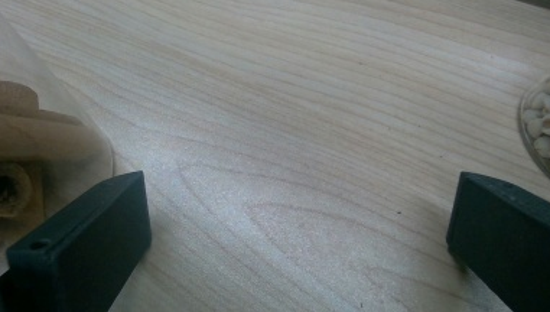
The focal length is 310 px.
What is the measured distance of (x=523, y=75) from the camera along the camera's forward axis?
5.03 inches

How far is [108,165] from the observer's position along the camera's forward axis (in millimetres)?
107

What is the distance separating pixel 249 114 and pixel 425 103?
0.07 meters

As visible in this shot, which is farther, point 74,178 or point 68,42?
point 68,42

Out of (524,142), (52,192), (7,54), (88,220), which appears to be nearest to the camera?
(88,220)

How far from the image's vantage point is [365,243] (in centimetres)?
9.6

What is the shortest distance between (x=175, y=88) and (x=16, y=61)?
7.2cm

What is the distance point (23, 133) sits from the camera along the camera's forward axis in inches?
2.94

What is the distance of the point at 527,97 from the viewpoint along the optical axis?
4.70 inches

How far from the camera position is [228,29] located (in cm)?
14.0

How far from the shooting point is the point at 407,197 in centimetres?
10.3

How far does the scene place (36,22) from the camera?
14.3 centimetres

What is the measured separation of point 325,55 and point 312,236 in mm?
77

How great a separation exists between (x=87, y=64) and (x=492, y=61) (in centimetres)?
16.9

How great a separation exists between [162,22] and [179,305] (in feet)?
0.39

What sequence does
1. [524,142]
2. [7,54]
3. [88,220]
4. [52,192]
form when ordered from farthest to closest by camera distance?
[7,54]
[524,142]
[52,192]
[88,220]

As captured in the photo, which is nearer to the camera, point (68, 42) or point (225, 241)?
point (225, 241)

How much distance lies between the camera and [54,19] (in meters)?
0.14

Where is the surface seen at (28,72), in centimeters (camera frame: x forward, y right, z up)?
(12.8, -10.2, 3.4)

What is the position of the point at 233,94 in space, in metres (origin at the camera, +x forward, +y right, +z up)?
(0.123, -0.016, 0.024)

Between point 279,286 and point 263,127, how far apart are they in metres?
0.06

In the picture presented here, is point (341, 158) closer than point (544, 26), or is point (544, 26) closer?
point (341, 158)

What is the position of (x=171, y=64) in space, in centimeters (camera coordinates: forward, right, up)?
(13.0, -4.3, 3.8)
